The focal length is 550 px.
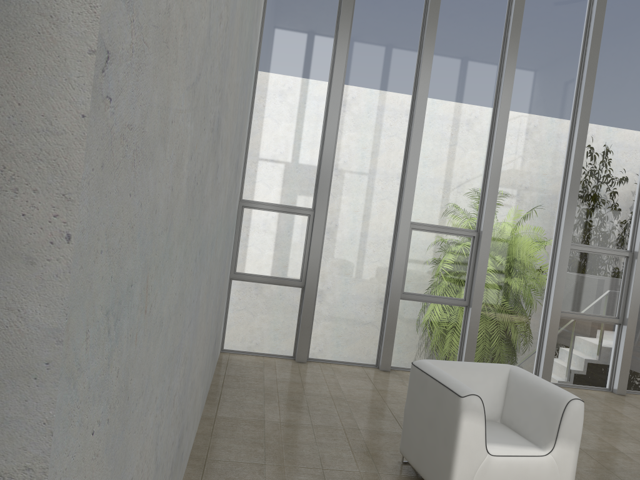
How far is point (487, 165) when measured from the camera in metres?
6.07

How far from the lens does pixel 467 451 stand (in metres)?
2.99

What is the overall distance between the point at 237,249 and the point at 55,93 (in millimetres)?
5125

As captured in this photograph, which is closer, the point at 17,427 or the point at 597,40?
the point at 17,427

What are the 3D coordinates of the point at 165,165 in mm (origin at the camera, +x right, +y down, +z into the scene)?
(-381, -182, 1365)

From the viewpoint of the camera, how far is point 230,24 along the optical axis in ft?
8.40

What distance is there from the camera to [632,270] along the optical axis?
6258mm

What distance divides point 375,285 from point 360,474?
2.79m

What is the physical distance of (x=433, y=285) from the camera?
609 cm

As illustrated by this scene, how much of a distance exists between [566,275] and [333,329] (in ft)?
8.87

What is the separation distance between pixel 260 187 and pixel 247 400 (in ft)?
7.55

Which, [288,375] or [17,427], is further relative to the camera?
[288,375]

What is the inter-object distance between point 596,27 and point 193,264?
5.67 metres

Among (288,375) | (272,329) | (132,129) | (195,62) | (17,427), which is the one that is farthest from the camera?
(272,329)

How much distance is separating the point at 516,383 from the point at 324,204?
285 centimetres

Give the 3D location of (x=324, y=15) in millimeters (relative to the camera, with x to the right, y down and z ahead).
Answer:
(49, -2357, 5813)

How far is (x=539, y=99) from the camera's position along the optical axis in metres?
6.10

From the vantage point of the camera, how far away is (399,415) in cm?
459

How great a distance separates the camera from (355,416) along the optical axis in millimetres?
4439

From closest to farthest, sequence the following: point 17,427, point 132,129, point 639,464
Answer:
point 17,427, point 132,129, point 639,464

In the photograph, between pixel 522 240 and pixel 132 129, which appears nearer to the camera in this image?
pixel 132 129

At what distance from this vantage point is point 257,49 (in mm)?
5538

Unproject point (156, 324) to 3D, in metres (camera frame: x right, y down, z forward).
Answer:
(-0.45, 0.23, 1.53)
